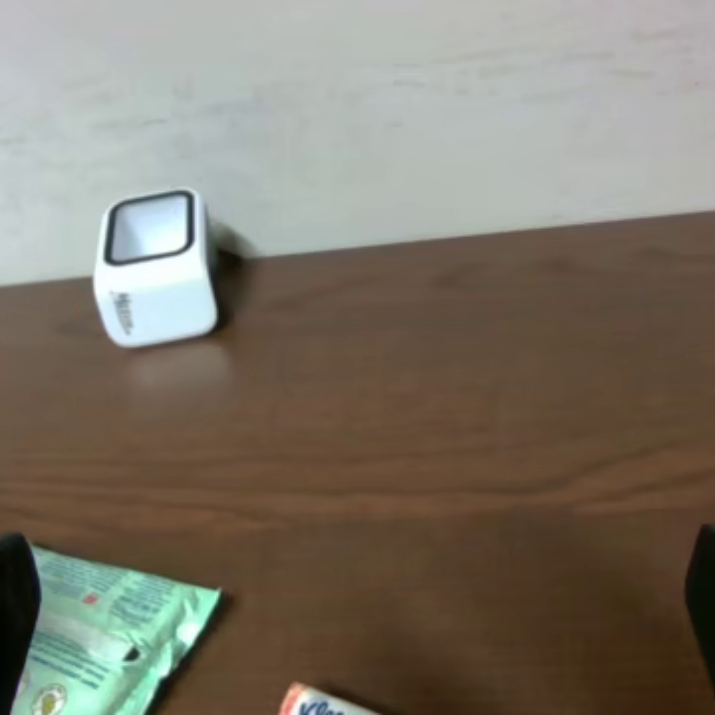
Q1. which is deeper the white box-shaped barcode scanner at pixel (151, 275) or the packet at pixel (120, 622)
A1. the white box-shaped barcode scanner

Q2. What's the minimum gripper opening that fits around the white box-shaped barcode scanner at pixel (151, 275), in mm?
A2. roughly 88 mm

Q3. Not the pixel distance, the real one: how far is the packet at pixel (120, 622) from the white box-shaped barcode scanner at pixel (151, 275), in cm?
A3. roughly 27.7 cm

